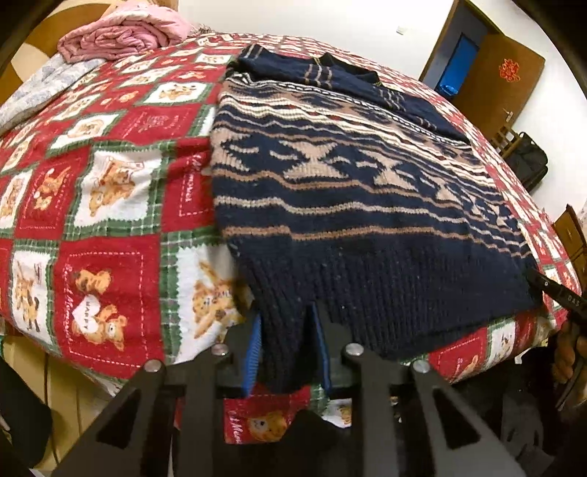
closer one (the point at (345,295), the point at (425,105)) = The point at (345,295)
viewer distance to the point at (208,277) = 4.7 inches
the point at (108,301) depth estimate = 4.0 inches
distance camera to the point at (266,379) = 3.9 inches
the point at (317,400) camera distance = 4.5 inches
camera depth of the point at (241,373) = 2.7 inches
